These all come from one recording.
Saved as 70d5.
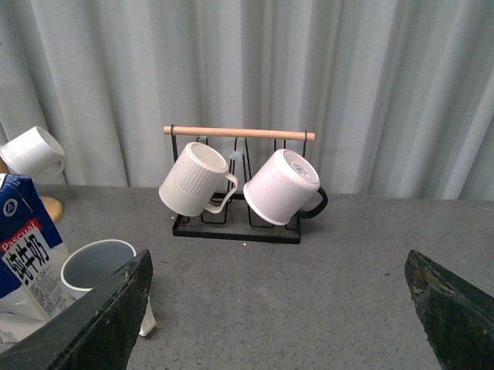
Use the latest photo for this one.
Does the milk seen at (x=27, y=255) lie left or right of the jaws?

Left.

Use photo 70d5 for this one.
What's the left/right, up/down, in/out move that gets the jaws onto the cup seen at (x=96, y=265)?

Left by 0.20 m, then down by 0.21 m, then forward by 0.21 m.

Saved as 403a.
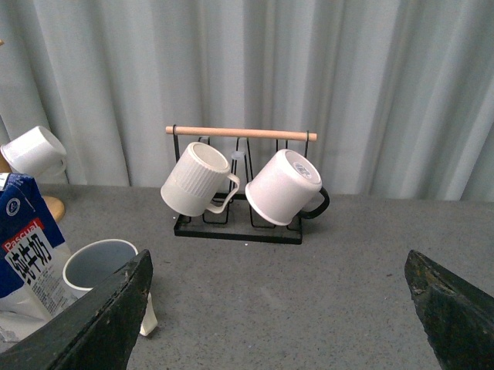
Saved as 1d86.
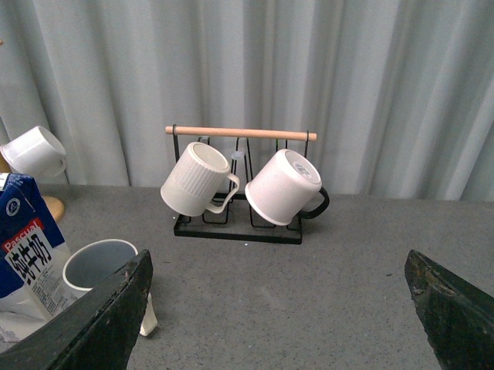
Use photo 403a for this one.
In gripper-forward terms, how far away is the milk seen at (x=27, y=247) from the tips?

0.16 m.

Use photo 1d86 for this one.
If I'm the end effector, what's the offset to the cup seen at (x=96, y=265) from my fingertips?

Left by 0.20 m, then down by 0.21 m, then forward by 0.21 m.

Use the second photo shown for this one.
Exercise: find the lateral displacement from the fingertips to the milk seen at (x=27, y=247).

Left by 0.23 m.

